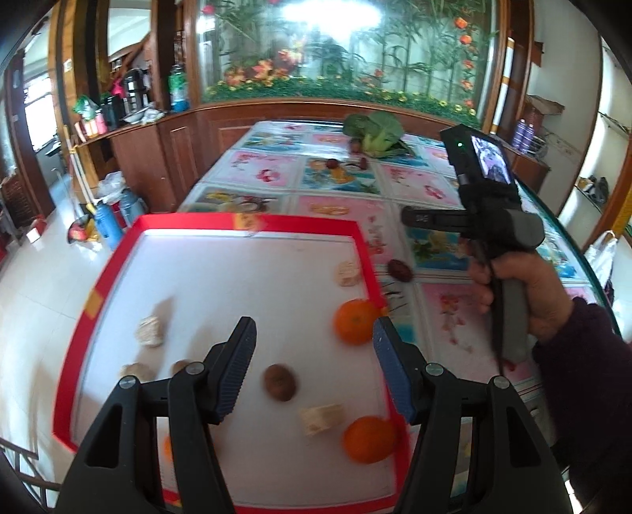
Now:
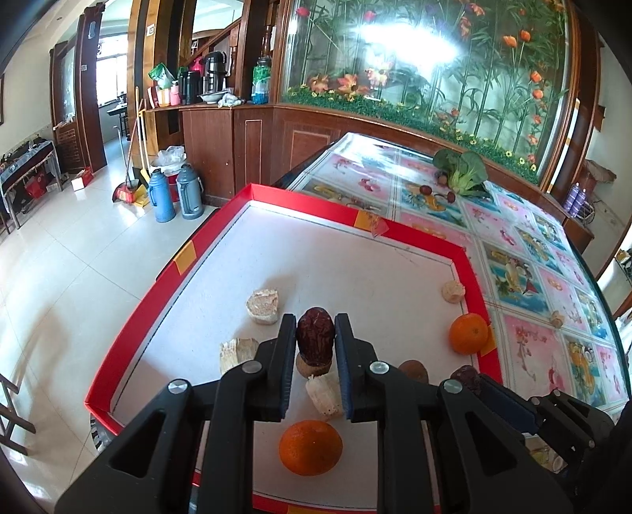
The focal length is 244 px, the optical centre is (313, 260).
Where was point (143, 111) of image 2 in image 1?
[76, 147]
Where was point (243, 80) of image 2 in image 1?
[162, 91]
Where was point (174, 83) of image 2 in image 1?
[98, 112]
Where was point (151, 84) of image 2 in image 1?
[77, 118]
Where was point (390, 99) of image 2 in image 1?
[309, 75]
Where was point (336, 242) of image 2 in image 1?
[219, 250]
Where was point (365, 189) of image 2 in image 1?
[262, 182]
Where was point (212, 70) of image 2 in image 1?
[132, 89]
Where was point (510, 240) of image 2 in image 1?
[437, 194]
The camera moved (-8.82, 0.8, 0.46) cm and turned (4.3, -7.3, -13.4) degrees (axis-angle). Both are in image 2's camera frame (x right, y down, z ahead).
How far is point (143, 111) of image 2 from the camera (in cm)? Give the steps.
Match in image 1: (76, 147)
Lens distortion: too large to triangulate
Estimated depth ≈ 120.2 cm
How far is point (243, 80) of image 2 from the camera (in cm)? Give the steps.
Match in image 1: (162, 91)
Lens distortion: too large to triangulate
Estimated depth ≈ 111.9 cm
